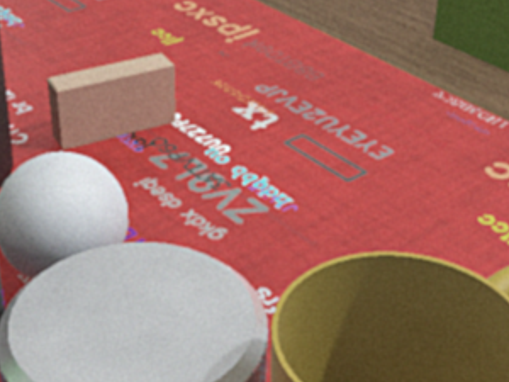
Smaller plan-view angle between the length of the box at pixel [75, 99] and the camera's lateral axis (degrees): 29
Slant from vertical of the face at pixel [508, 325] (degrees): 0
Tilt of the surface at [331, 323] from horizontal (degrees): 88
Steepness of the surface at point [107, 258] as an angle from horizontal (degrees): 0
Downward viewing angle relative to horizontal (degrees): 34
